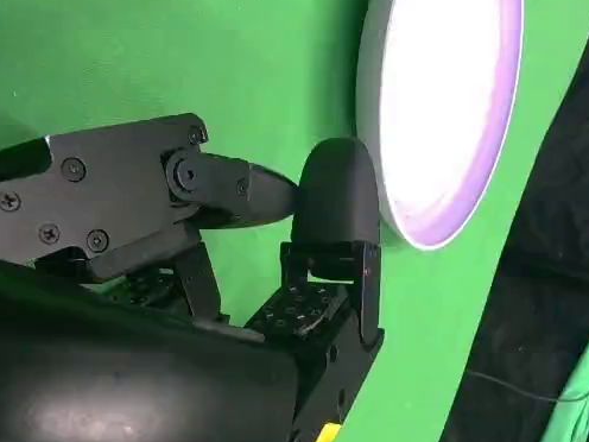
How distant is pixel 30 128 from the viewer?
0.443 ft

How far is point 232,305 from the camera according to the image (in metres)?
0.219

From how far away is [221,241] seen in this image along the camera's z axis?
0.204 m

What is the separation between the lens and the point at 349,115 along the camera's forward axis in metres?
0.249

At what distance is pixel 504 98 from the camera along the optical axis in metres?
0.367

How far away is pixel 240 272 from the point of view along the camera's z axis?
21.9 centimetres

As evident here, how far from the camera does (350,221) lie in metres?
0.128
